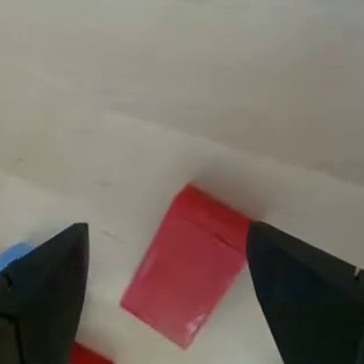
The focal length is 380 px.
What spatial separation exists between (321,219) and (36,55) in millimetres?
135

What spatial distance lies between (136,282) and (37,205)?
2.68 inches

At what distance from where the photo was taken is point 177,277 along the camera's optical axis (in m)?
0.153

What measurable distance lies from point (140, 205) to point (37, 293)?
10.4cm

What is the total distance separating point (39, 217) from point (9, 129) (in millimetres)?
47

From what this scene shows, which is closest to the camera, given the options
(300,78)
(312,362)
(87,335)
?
(312,362)

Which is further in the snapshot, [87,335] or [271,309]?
[87,335]

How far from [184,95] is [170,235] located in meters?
0.054

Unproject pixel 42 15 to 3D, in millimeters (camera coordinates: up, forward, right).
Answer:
(71, 153, -59)

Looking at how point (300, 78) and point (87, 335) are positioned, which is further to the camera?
point (87, 335)

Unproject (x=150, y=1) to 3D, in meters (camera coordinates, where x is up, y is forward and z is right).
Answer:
(0.067, 0.139, -0.012)

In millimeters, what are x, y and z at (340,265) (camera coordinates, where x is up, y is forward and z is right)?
(-17, 81, 32)

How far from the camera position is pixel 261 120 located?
14.1cm

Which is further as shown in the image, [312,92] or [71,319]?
[312,92]

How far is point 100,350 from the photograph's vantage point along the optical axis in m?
0.204

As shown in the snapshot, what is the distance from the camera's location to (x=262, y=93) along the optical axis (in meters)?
0.138

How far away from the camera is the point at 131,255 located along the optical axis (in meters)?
0.178

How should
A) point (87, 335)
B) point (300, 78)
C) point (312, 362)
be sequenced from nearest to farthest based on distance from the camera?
point (312, 362), point (300, 78), point (87, 335)

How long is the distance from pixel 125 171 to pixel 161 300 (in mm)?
57

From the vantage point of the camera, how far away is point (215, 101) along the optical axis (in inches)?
5.64

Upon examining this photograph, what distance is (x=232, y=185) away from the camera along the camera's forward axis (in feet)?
0.498

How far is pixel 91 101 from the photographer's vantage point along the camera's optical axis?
15.9cm

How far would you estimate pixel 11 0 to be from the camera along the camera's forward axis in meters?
0.156
